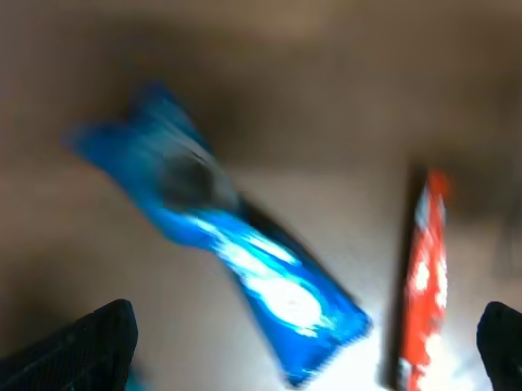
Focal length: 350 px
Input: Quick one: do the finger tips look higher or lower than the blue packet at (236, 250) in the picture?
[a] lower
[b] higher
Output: a
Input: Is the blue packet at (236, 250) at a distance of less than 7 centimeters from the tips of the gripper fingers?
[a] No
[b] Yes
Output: a
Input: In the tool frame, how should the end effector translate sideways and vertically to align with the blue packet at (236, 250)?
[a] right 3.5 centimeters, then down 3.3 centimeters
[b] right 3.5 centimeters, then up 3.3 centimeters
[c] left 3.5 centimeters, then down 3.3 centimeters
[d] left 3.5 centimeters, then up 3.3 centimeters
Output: c
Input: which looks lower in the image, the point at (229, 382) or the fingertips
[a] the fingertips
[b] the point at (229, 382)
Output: b
